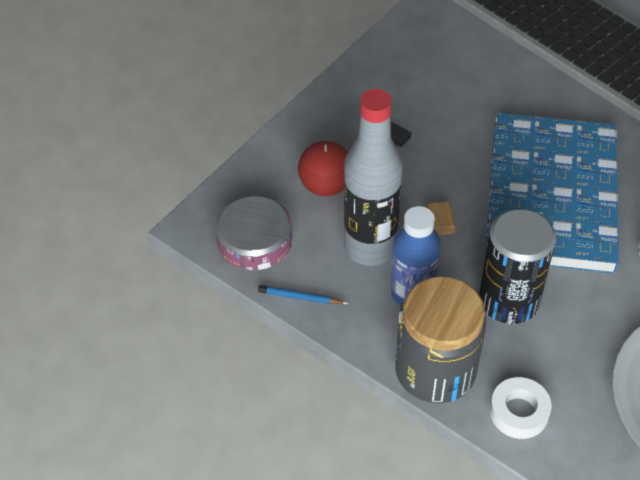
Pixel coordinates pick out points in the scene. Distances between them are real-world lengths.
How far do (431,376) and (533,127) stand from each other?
0.40 m

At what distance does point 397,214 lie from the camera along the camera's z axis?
3.896 feet

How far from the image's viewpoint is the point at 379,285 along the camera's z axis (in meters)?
1.22

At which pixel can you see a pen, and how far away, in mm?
(298,295), 1201 mm

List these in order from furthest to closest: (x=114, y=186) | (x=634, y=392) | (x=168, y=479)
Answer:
(x=114, y=186) > (x=168, y=479) > (x=634, y=392)

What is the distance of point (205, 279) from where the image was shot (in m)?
1.25

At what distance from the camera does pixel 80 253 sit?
2124 millimetres

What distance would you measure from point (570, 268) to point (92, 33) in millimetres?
1584

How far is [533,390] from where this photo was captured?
1112 millimetres

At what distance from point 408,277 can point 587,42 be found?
0.47 m

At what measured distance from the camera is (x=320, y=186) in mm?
1259

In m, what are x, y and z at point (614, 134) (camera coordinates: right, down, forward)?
(0.353, -0.126, 1.323)

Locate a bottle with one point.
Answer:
(414,252)

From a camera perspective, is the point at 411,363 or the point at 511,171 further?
the point at 511,171

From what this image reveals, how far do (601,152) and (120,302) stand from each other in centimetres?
105.0

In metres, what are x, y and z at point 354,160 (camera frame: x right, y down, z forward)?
(0.035, -0.081, 1.120)

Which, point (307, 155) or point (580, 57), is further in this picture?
point (580, 57)

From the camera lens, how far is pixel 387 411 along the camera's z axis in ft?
6.26

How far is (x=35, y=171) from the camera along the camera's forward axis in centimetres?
225.3
